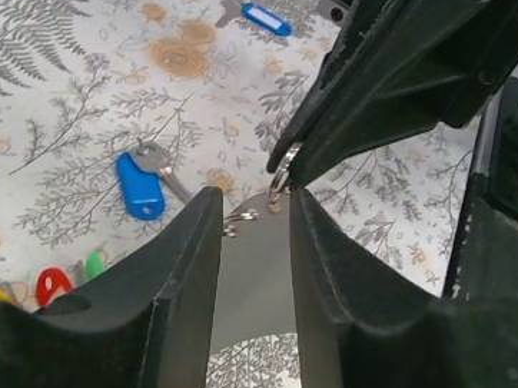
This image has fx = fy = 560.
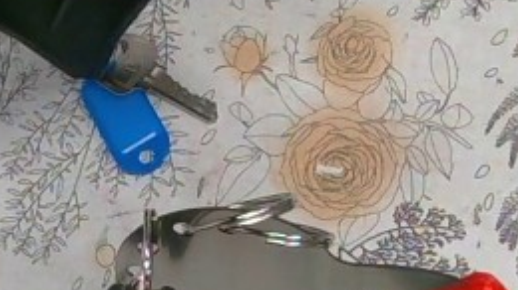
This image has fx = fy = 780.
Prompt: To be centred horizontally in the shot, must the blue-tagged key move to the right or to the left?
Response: right

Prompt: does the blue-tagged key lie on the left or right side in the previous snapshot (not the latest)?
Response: left

